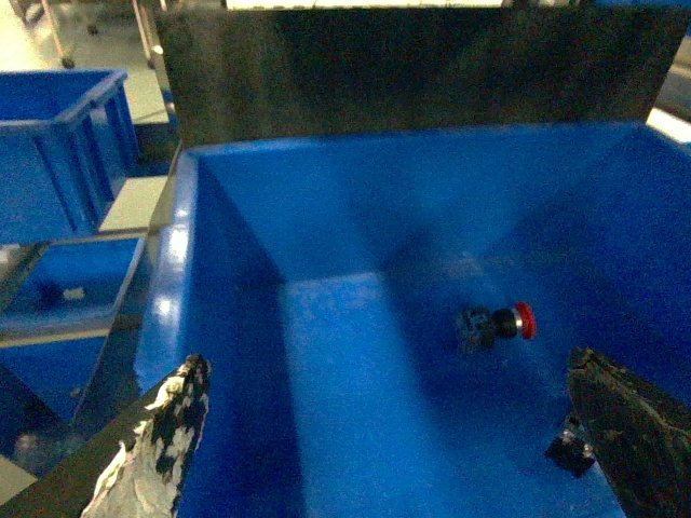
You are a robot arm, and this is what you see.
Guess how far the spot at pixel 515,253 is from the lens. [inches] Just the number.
20.8
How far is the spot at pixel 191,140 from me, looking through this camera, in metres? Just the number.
0.377
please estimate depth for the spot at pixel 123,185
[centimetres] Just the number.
72.3
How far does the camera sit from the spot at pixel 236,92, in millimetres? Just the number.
362
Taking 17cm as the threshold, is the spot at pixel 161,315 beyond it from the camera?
Yep
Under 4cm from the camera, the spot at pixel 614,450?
Nope
